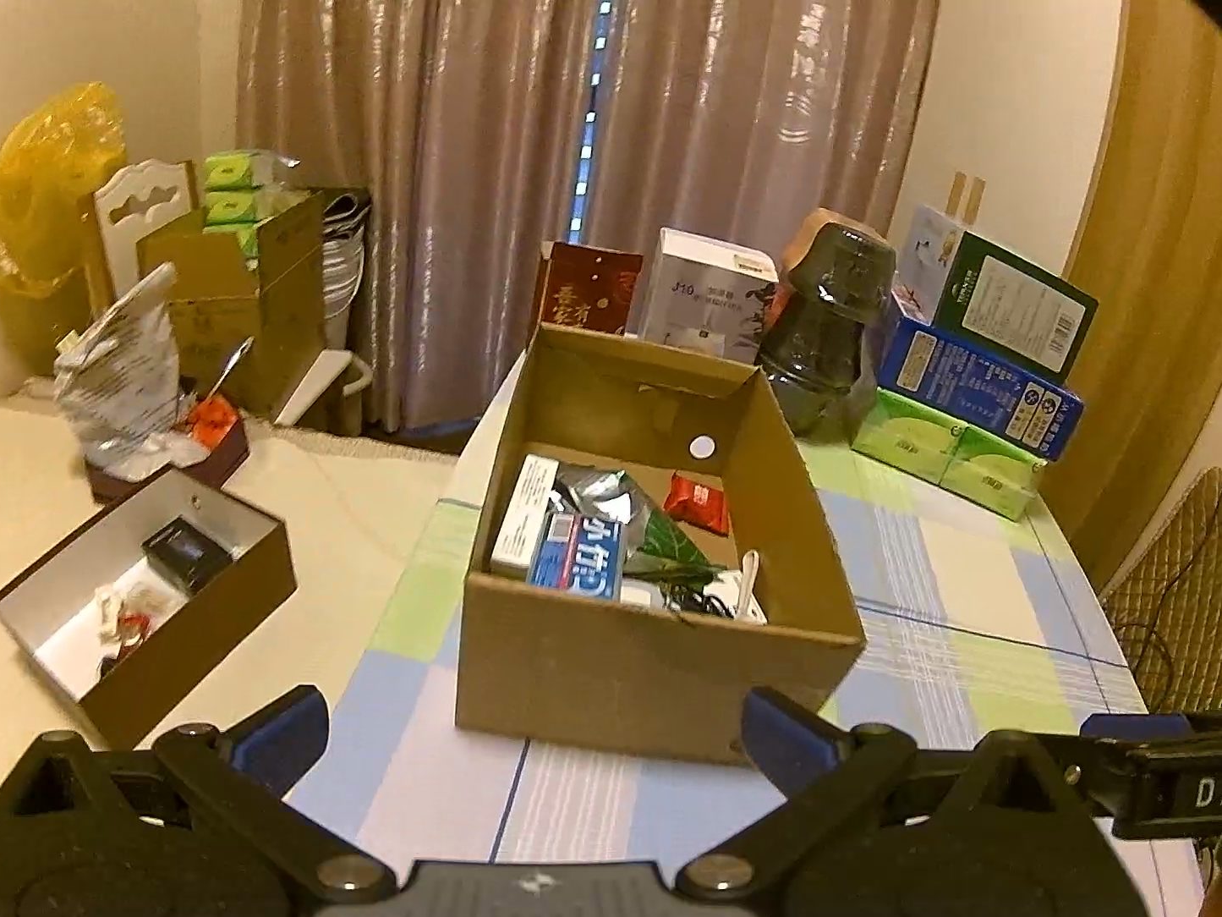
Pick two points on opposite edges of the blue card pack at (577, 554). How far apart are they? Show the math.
Physical size ≈ 5.3 cm
Edges: (537, 546), (622, 563)
Size in pixels = sqrt((622 - 537)^2 + (563 - 546)^2) = 87 px
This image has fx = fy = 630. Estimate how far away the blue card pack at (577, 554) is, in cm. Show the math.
Distance = focal length * physical size / size in pixels = 630 * 5.3 / 87 = 38.4 cm
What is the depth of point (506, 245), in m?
1.589
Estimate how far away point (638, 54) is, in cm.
120.7
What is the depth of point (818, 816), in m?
0.068
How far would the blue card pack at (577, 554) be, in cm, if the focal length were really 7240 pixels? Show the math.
Distance = focal length * physical size / size in pixels = 7240 * 5.3 / 87 = 441.1 cm
